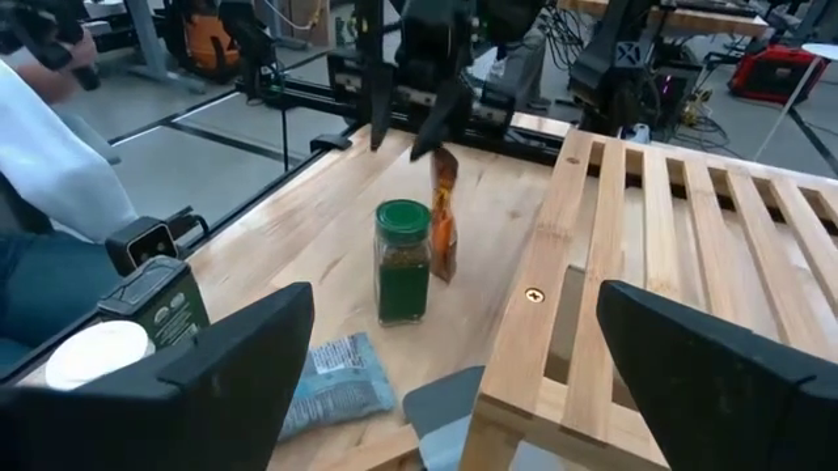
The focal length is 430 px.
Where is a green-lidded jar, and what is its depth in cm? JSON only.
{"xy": [402, 215], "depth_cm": 33.2}
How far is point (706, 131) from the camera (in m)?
2.682
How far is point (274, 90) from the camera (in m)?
0.764
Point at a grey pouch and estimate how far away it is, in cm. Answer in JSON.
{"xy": [345, 391], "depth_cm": 30.8}
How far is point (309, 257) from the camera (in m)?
0.446
